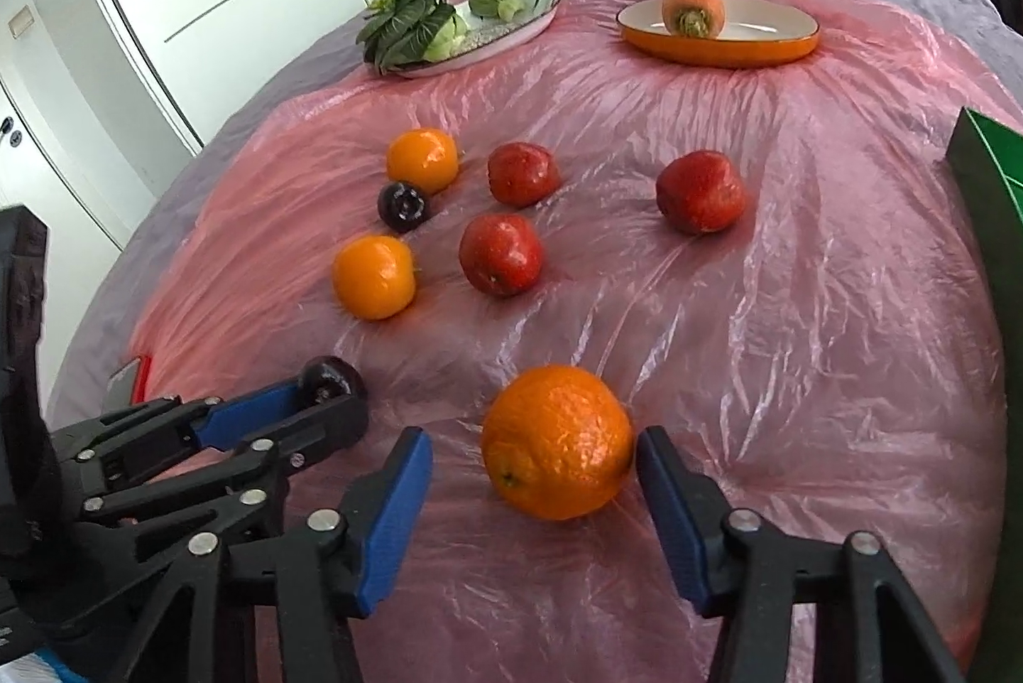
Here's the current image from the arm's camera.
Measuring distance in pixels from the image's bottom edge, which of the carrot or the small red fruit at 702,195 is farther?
the carrot
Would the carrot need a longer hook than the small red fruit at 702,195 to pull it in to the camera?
yes
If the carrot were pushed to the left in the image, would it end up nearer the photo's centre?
yes
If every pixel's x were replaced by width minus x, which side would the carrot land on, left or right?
left
